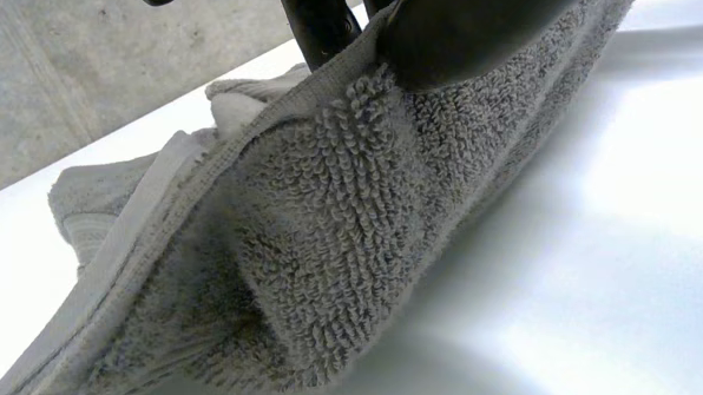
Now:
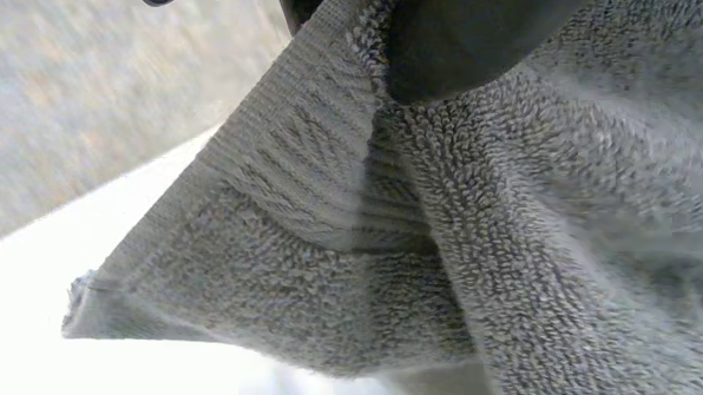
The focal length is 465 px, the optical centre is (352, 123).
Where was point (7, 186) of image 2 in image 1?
out of view
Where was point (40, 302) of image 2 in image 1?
out of view
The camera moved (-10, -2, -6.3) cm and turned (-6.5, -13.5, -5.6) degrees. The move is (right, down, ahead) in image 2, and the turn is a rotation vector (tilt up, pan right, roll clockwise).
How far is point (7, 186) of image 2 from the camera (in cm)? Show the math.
In image 1: out of view, so can't triangulate
Depth by eye ≈ 58.6 cm
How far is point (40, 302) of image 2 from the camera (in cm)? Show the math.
In image 1: out of view, so can't triangulate
Depth by eye ≈ 39.7 cm
